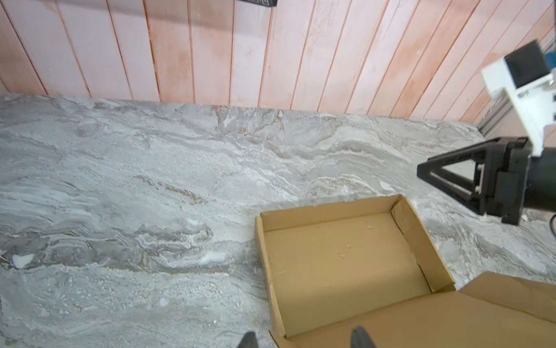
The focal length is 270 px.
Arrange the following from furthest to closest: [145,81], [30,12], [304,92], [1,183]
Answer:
[304,92], [145,81], [30,12], [1,183]

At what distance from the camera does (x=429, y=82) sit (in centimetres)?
66.7

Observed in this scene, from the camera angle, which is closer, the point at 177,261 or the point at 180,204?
the point at 177,261

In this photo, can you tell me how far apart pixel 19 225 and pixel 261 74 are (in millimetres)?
448

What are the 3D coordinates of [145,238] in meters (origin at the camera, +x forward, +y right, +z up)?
(0.411, -0.189, -0.089)

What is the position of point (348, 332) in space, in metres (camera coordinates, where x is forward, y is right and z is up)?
(0.323, 0.090, -0.185)

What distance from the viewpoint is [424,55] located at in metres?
0.614

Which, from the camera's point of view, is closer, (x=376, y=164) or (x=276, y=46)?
(x=276, y=46)

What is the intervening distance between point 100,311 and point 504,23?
902 mm

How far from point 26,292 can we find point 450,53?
0.858 m

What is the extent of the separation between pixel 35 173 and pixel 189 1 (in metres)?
0.344

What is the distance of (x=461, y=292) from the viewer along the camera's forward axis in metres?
0.371

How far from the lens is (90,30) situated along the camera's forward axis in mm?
488

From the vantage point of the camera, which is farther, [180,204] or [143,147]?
[143,147]

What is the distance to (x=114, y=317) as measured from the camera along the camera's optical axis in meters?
0.345

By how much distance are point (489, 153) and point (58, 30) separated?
62.7 centimetres

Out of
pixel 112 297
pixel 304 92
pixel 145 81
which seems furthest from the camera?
pixel 304 92

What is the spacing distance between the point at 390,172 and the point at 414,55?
10.23 inches

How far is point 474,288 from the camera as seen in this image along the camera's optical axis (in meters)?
0.360

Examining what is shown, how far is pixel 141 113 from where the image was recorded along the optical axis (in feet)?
1.826

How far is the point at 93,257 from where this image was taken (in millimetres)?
385

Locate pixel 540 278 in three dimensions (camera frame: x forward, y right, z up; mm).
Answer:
(486, 528, -195)

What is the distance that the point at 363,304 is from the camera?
0.399m
